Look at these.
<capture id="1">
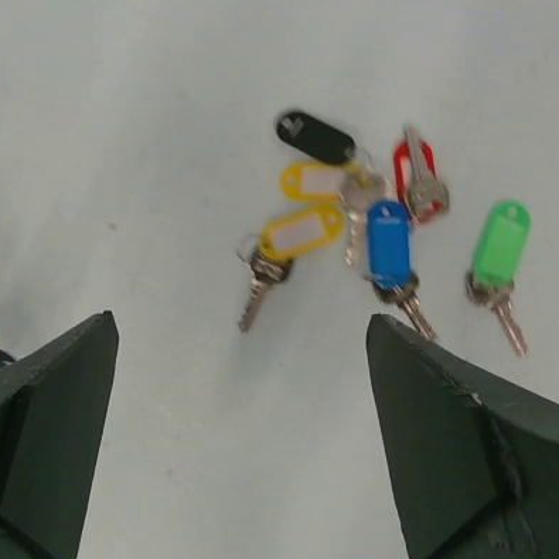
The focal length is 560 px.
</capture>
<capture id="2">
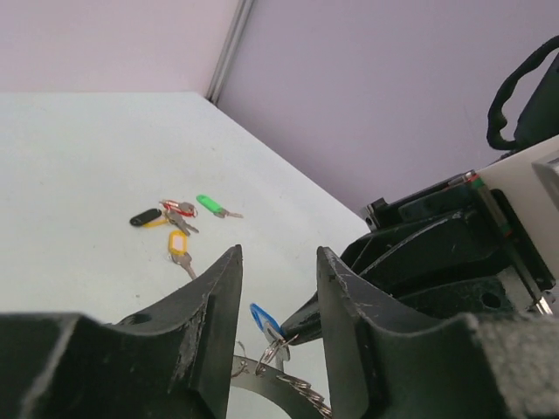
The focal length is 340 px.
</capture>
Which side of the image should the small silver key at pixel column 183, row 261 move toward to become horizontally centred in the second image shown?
right
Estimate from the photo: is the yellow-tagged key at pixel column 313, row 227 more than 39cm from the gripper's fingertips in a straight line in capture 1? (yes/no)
No.
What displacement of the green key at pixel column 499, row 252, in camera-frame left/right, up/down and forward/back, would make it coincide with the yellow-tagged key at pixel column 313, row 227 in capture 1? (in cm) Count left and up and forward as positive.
(10.0, 1.4, 1.0)
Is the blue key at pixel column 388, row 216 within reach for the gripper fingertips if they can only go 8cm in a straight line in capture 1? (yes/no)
No.
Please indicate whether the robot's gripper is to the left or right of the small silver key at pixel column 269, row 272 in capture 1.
left
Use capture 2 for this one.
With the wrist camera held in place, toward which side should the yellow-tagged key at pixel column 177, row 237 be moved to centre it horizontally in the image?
right
